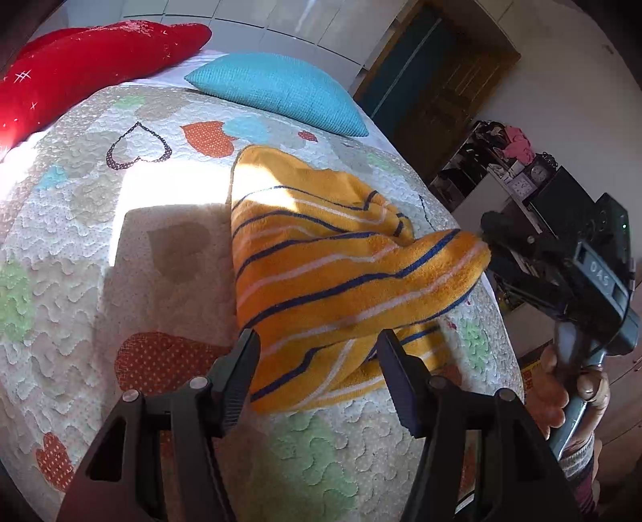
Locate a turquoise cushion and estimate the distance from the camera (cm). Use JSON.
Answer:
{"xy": [281, 92], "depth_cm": 42.3}

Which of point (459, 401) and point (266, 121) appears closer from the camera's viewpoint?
point (459, 401)

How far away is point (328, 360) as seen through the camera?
14.9cm

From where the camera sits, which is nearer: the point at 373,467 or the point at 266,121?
the point at 373,467

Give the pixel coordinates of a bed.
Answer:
(80, 249)

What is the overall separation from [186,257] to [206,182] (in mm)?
119

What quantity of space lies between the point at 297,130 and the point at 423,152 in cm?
251.0

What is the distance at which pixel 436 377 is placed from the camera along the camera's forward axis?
0.076 metres

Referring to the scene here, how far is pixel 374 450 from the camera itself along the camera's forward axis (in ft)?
0.540

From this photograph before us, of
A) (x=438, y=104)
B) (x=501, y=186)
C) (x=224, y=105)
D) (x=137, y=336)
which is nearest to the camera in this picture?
(x=137, y=336)

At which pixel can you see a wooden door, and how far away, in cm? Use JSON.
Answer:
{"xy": [437, 80], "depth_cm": 212.0}

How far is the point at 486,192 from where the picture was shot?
141.0 centimetres

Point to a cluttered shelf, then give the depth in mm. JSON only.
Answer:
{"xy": [502, 161], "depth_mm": 1471}

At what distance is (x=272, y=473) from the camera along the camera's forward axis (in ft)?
0.414

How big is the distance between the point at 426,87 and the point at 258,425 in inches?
139.08

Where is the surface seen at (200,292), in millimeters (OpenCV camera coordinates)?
(-99, 20, 190)

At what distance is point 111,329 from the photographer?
0.134 meters

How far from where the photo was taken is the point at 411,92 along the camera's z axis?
8.055 feet

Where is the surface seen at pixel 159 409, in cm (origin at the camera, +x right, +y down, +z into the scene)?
(-5.4, 4.7, 6.0)

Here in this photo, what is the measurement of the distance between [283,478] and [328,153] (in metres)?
0.488

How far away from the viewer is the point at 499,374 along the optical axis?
0.301 meters

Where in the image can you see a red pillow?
[88, 60]
